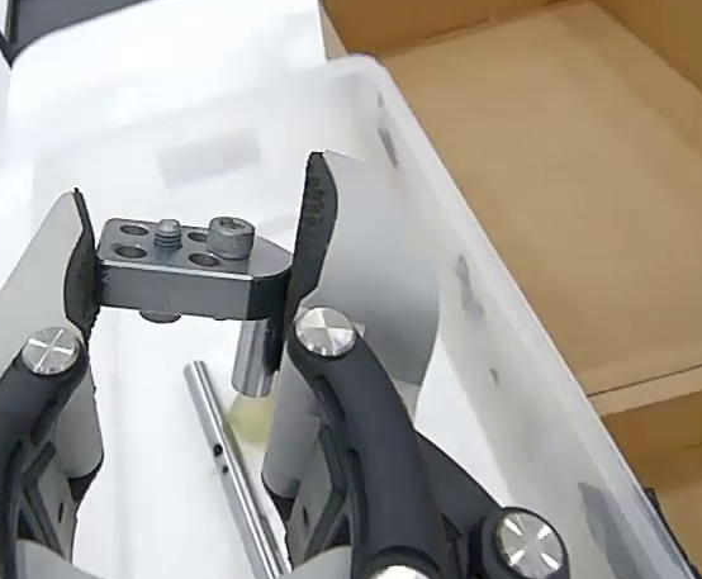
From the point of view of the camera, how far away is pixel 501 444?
306 millimetres

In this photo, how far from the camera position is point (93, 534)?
29.7 centimetres

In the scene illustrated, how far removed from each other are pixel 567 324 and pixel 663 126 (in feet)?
0.528

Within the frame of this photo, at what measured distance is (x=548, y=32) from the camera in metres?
0.469

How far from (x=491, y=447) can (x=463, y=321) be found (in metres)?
0.058

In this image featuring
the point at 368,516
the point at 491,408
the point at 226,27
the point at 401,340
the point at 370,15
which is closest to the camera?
the point at 368,516

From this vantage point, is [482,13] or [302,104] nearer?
[302,104]

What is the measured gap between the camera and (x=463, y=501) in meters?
0.086

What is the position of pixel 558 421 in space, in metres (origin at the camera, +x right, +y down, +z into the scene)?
(0.069, 0.046, 0.246)

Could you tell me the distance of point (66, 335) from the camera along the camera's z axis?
0.086m

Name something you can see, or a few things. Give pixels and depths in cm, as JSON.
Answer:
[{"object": "thin metal rod", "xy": [231, 460], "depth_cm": 30.8}, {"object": "grey metal block", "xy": [180, 278], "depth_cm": 11.1}]

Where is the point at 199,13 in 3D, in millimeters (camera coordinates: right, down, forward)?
(-151, -266, 558)

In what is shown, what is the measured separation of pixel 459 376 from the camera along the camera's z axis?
0.327m

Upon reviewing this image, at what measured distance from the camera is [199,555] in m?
0.289

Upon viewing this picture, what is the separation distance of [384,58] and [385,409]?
17.00 inches

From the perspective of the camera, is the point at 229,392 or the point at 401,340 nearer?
the point at 401,340

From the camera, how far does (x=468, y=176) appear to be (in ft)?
1.308
